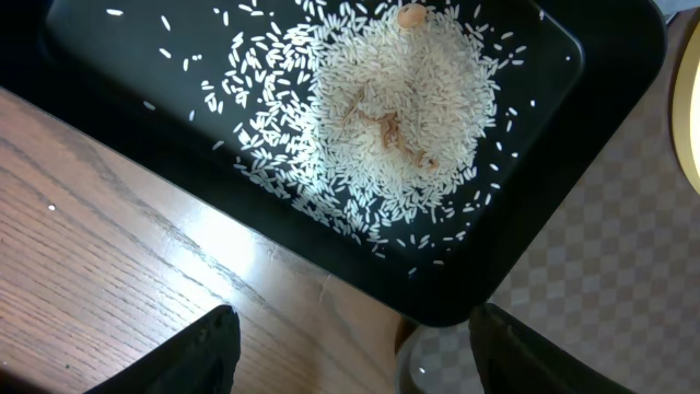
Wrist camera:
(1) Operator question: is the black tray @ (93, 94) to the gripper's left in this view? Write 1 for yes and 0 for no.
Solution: 1
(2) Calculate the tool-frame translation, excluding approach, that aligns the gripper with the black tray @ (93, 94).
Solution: left: 130 mm and up: 41 mm
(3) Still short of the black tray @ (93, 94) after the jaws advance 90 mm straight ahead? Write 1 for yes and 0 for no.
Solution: 1
